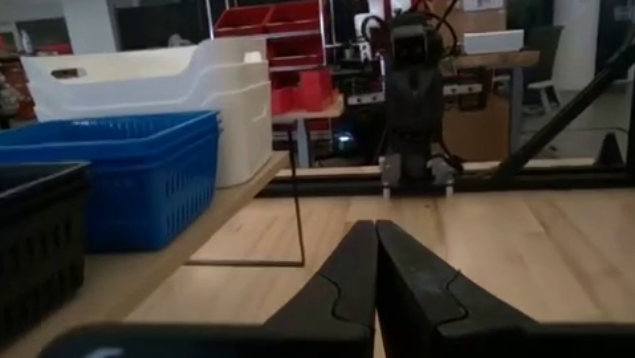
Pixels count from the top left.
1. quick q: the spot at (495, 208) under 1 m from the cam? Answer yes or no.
yes
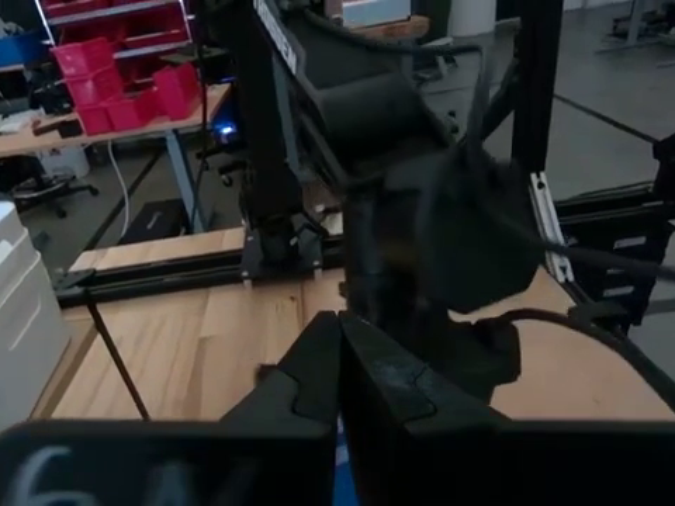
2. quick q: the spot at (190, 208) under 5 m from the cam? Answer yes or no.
yes
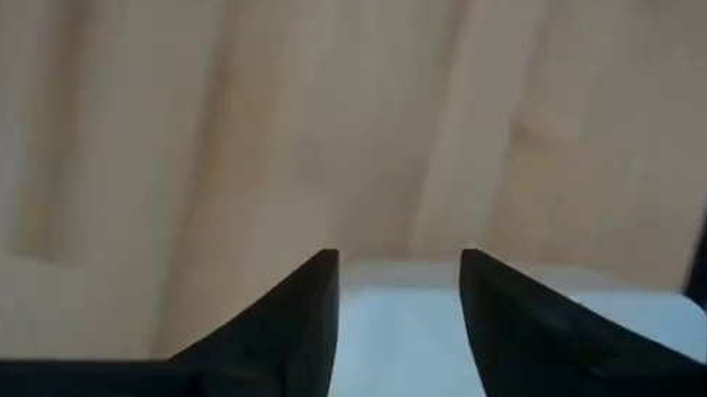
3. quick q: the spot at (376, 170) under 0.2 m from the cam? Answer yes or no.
no
